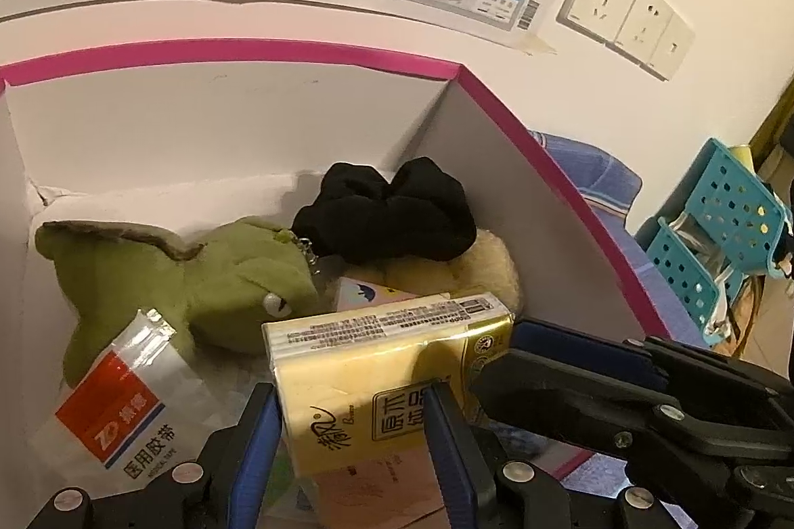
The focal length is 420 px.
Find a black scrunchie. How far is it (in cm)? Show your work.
Location: (361, 218)
Edge pixels: (298, 213), (468, 208)
Apparent size = sqrt((468 - 298)^2 + (213 - 208)^2) = 170 px
Physical size ≈ 9.2 cm
Distance from the camera = focal length * physical size / apparent size = 420 * 9.2 / 170 = 22.7 cm
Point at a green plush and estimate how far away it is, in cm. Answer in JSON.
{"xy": [245, 277], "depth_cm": 16.5}
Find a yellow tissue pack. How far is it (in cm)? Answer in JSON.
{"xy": [354, 374], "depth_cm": 11.2}
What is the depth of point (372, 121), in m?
0.275
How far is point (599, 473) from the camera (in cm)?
22.2
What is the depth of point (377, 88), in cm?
25.1
